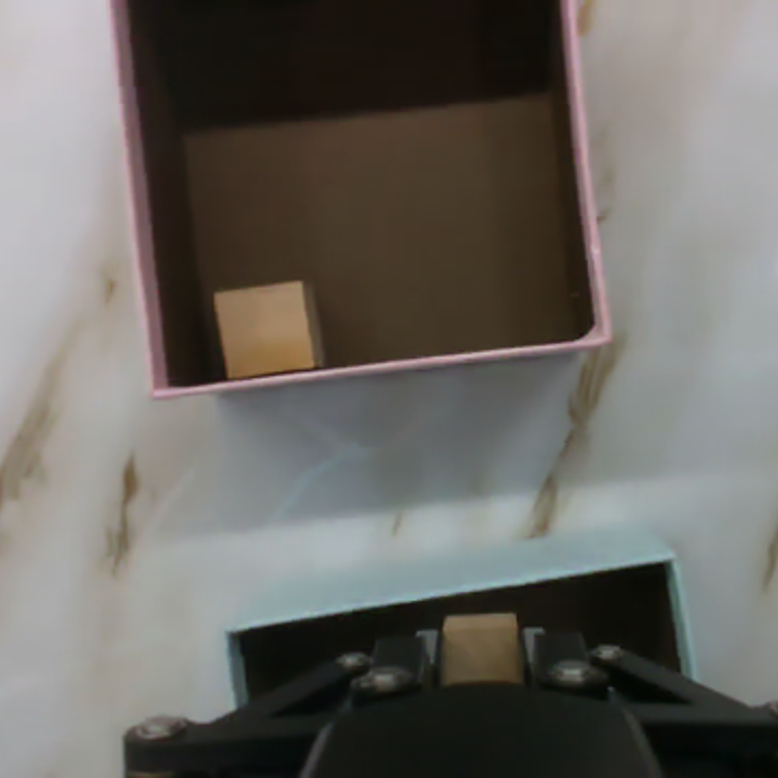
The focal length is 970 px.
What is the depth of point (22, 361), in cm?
36.6
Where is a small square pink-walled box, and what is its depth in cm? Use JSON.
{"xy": [357, 128], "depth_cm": 36.9}
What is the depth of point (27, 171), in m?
0.367
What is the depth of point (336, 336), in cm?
36.9
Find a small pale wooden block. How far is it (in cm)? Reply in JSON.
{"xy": [266, 314], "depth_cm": 34.0}
